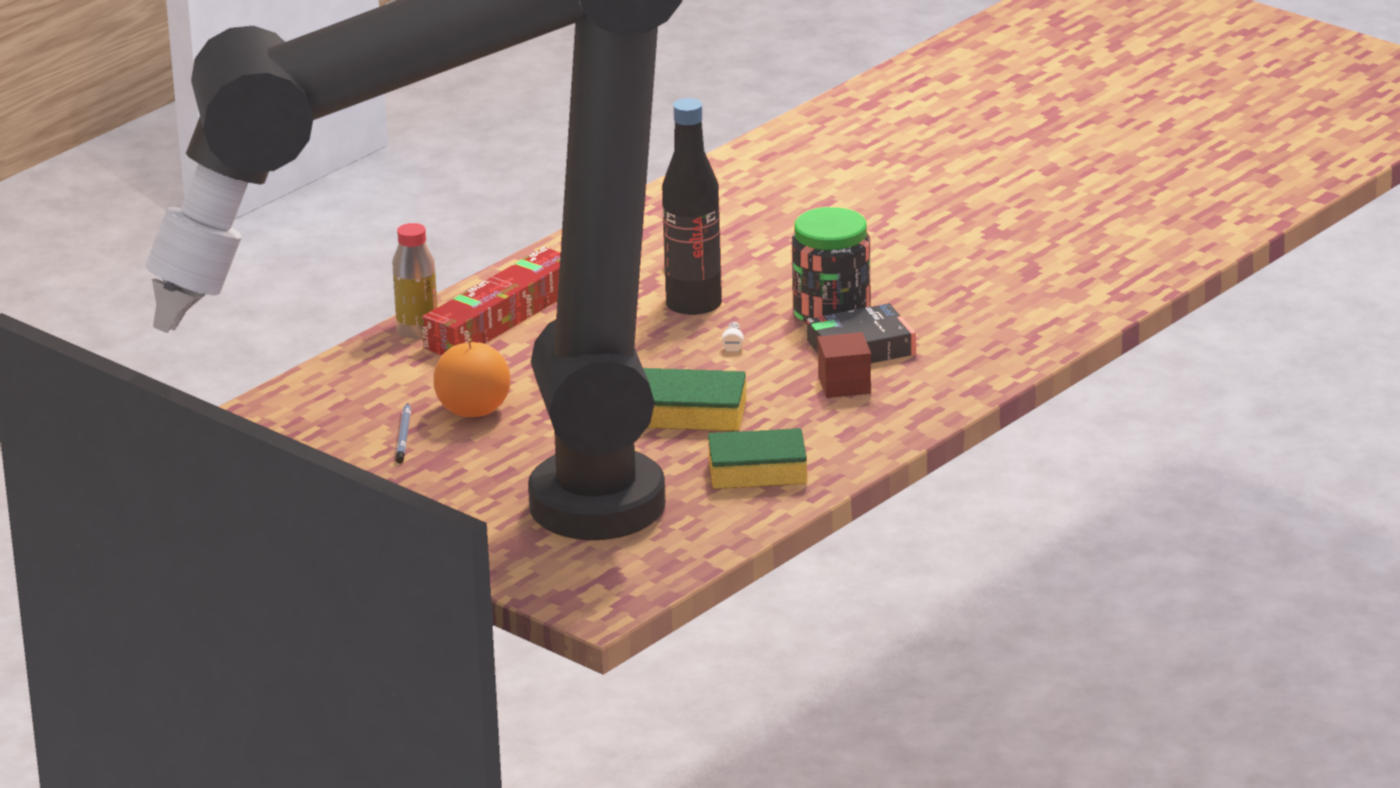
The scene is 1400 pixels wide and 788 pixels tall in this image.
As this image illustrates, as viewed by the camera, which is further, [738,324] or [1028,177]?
[1028,177]

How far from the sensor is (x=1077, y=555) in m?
6.08

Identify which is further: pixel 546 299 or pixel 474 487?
pixel 546 299

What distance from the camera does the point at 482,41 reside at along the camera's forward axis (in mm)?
4216

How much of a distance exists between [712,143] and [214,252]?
301.3cm

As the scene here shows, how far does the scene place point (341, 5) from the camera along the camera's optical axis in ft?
23.19

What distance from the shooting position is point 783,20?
7.64 m

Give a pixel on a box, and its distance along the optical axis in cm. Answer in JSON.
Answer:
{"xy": [494, 303], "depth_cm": 479.7}

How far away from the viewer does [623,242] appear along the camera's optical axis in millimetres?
4321

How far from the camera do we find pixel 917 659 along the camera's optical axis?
230.84 inches

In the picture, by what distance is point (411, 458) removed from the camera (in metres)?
4.59

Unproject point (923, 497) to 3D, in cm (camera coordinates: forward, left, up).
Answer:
(622.7, -30.3, -14.0)

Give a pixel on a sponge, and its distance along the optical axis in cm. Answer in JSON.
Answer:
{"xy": [697, 398], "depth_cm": 461.6}

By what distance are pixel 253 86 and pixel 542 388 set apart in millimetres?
428

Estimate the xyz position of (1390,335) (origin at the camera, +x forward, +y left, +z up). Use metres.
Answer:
(6.601, -0.993, 0.084)

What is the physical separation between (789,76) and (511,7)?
10.695 ft

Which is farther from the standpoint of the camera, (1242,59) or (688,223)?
(1242,59)

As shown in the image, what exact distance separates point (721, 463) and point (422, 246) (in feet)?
1.54

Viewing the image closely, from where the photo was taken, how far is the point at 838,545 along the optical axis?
6121 millimetres
